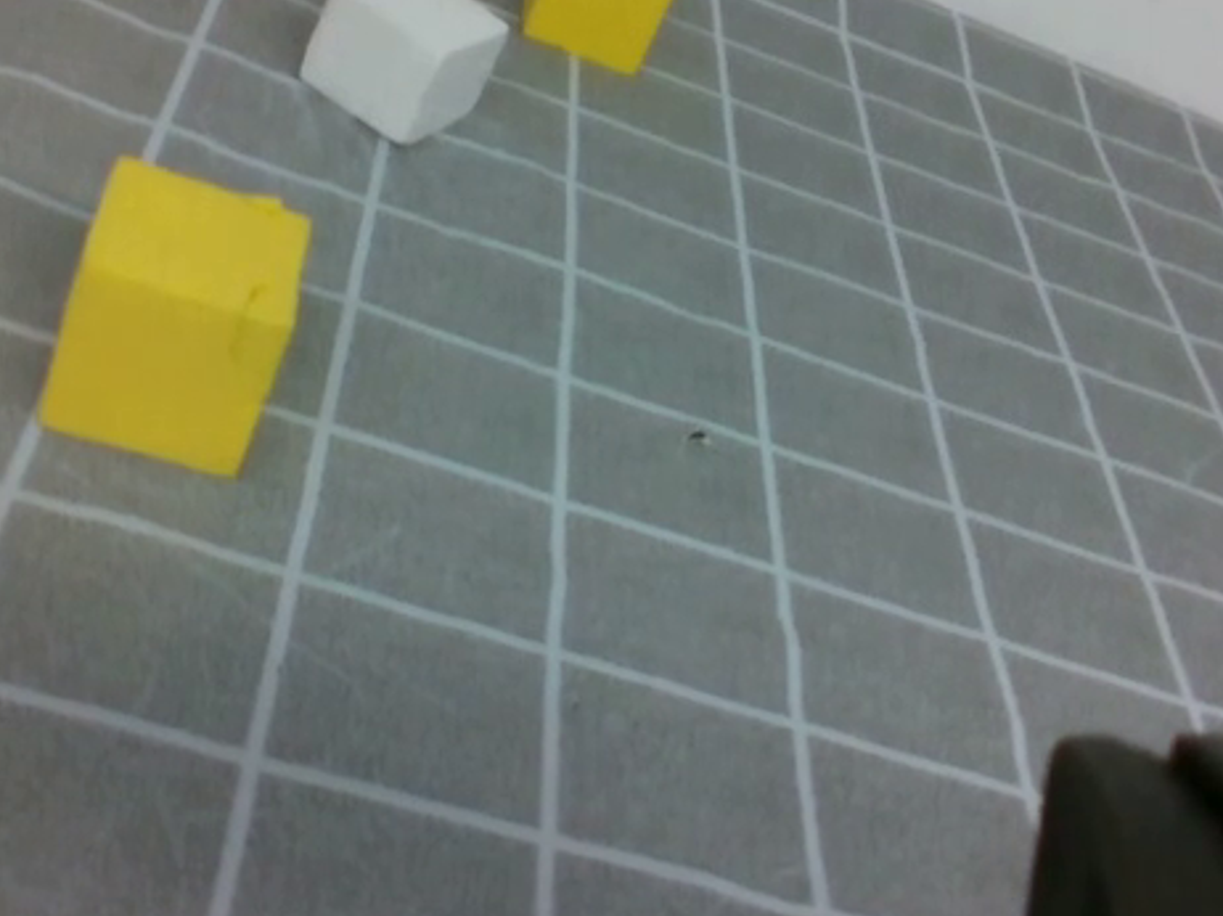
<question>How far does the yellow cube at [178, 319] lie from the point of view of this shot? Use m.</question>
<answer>It's about 0.254 metres away.</answer>
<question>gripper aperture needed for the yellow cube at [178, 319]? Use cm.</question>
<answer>The yellow cube at [178, 319]: about 3.4 centimetres.</answer>
